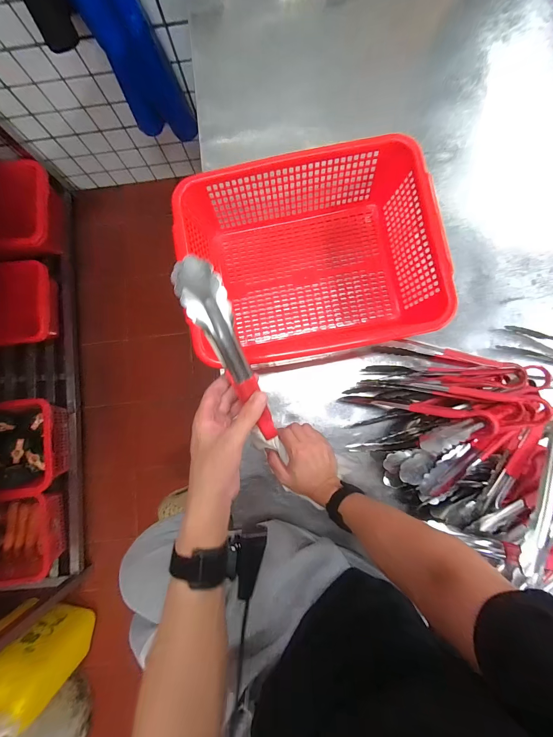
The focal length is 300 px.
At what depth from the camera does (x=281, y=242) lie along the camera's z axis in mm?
617

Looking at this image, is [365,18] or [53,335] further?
[53,335]

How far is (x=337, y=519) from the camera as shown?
0.462m

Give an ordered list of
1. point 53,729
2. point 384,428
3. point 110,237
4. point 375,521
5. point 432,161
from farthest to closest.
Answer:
point 110,237, point 53,729, point 432,161, point 384,428, point 375,521

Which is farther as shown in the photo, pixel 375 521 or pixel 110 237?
pixel 110 237

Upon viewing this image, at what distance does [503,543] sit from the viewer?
44.9 cm

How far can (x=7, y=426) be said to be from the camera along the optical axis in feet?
4.059

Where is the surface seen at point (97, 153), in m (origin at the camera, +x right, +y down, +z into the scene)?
(-0.771, -0.924, 1.292)

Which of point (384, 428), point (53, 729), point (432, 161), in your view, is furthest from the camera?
point (53, 729)

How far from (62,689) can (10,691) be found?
184mm

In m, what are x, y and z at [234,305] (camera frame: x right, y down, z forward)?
(-0.085, -0.128, 0.605)

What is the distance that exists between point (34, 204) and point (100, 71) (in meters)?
0.535

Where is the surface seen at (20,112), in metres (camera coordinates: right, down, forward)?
(-0.922, -0.924, 1.083)

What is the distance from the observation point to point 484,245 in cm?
60.3

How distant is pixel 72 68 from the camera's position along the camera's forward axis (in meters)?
0.995

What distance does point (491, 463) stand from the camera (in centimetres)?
46.8

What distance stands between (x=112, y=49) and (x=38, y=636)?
2.012m

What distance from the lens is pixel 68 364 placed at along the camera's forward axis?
1.324 m

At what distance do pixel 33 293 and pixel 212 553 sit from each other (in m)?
1.310

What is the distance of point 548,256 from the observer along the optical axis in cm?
60.2

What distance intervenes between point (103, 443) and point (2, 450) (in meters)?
0.394

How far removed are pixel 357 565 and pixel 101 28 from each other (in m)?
1.410

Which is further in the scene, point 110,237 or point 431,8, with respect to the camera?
point 110,237
